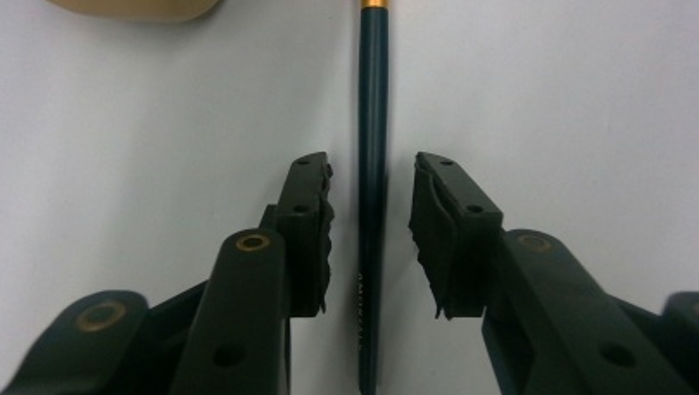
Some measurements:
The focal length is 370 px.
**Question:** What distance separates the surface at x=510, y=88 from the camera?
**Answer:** 10.8 cm

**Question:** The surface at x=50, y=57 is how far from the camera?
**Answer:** 10.6 cm

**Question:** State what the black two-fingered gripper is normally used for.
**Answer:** grasping and holding objects

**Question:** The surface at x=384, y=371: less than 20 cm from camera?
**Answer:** Yes

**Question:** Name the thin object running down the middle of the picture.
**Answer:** a dark green handle, likely a paintbrush

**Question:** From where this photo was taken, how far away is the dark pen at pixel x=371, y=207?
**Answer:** 10.6 cm

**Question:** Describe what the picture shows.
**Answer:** Two black gripper fingers are open on either side of a thin dark green stick with a gold band, on a white surface with part of a smooth tan object at the top left.

